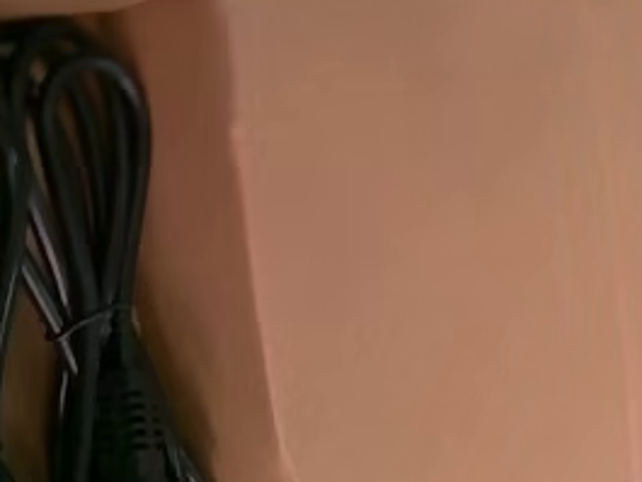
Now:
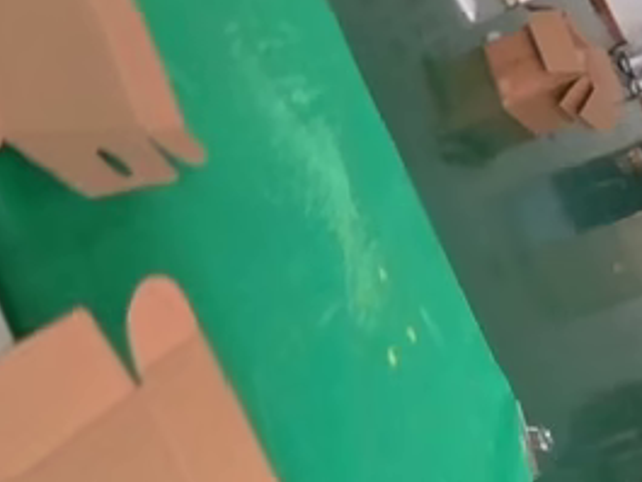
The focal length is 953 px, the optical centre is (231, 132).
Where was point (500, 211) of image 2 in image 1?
out of view
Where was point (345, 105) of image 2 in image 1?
out of view
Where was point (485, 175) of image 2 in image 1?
out of view
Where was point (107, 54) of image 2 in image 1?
out of view
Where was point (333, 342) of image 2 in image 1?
out of view
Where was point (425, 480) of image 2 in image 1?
out of view
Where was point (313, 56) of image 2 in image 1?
out of view
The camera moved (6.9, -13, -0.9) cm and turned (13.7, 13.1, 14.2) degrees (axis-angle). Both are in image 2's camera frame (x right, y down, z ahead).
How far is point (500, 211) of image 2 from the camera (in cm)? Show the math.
Same point in image 1: out of view, so can't triangulate
Depth by eye ≈ 387.4 cm
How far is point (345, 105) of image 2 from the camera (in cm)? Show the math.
Same point in image 1: out of view, so can't triangulate
Depth by eye ≈ 92.3 cm
